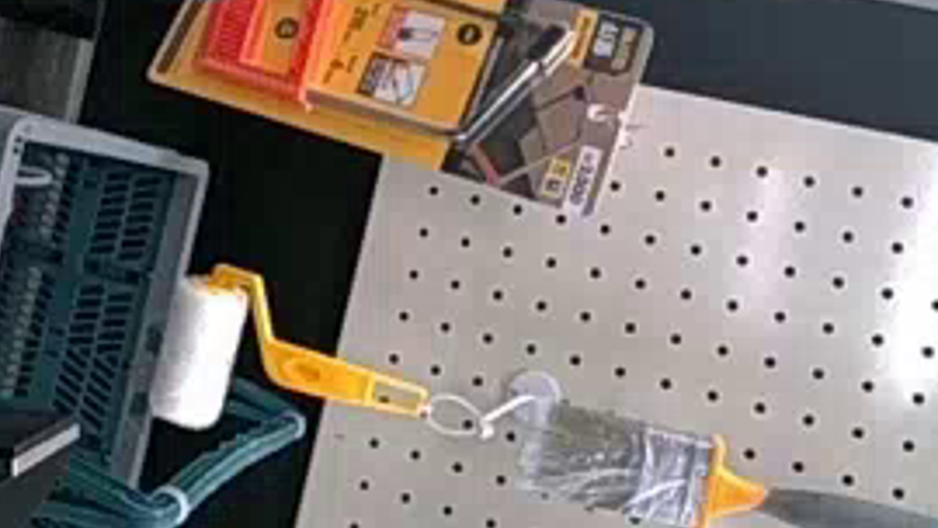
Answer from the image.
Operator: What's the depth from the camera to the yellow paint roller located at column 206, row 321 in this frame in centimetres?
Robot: ~43.0 cm
